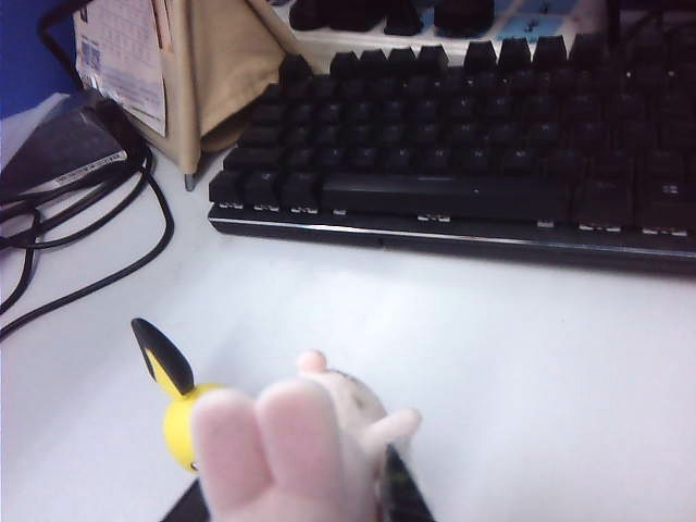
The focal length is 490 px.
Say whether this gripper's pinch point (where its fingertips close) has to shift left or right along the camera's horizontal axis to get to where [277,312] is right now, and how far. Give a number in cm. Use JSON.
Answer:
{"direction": "left", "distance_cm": 2.9}

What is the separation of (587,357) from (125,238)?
266mm

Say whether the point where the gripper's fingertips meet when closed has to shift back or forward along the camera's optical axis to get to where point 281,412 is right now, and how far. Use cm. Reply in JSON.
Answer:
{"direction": "back", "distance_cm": 2.3}

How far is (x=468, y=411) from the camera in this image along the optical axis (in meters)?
0.193

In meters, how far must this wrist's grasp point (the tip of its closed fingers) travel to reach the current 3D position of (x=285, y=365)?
0.130

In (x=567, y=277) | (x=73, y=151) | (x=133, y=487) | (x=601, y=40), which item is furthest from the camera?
(x=73, y=151)

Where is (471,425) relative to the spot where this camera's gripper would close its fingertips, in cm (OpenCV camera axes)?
(5.4, 2.6, 9.3)

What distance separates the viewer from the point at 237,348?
0.236m

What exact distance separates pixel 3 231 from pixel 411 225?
28.3 centimetres

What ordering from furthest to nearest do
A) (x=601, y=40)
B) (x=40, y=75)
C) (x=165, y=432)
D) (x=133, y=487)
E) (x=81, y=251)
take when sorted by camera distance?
(x=40, y=75) > (x=81, y=251) > (x=601, y=40) > (x=133, y=487) > (x=165, y=432)

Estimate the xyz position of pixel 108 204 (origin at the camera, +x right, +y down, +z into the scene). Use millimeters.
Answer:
(-167, -37, 338)

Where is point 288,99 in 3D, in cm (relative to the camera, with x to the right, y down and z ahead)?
(-4.1, -9.9, 30.8)

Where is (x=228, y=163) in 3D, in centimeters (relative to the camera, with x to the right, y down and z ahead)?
(-7.2, -5.5, 28.4)

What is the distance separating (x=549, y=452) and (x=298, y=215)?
160mm

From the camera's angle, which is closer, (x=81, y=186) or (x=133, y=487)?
(x=133, y=487)

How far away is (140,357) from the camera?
0.801 feet

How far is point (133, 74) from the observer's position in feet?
1.104

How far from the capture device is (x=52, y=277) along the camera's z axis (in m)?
0.298

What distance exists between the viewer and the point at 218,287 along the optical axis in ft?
0.870

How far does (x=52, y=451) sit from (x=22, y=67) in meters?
0.324

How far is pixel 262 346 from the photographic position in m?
0.233

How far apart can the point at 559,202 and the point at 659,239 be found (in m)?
0.040

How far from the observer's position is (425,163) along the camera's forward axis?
24.0 cm

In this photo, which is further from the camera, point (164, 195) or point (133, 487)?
point (164, 195)

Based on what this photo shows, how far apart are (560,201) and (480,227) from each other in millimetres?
35

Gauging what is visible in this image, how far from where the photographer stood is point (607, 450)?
17.4 centimetres

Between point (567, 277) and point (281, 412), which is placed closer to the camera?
point (281, 412)
